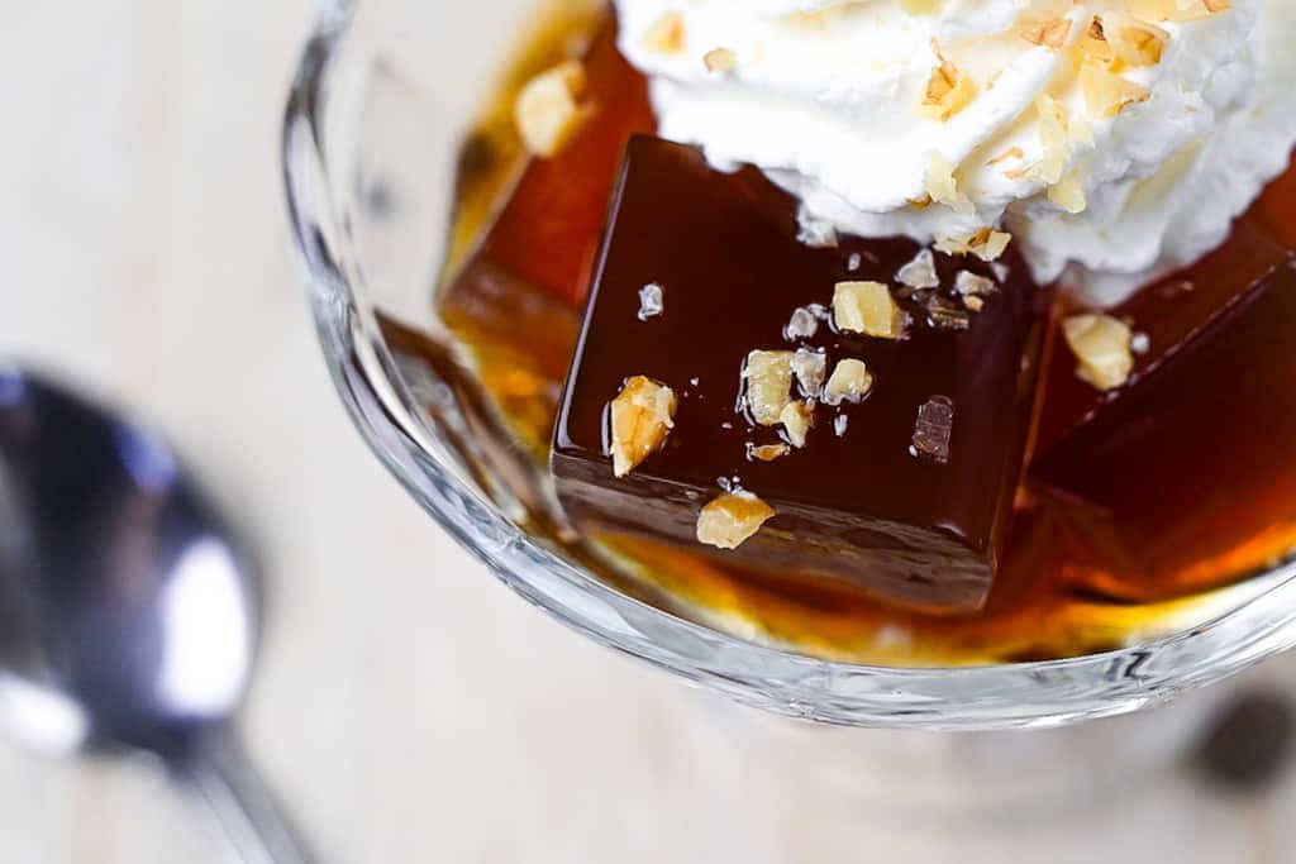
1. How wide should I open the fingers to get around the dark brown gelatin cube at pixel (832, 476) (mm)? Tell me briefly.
I'd put it at 31 millimetres.
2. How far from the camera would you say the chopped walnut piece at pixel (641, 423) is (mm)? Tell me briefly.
Roughly 148 millimetres from the viewpoint.
